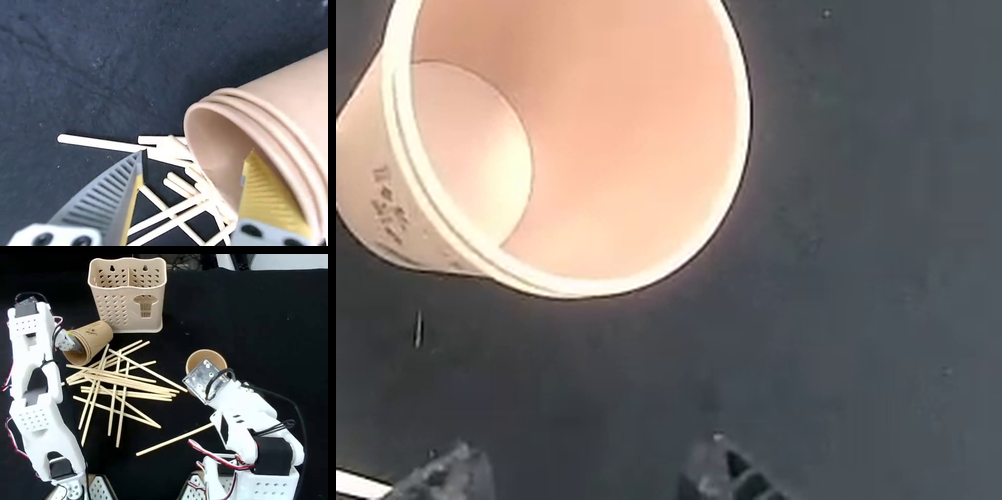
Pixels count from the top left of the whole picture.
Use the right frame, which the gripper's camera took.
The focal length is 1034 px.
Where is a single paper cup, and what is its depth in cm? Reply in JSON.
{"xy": [565, 109], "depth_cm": 26.6}
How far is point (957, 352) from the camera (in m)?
0.379
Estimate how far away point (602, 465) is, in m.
0.310
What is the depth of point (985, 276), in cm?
38.6
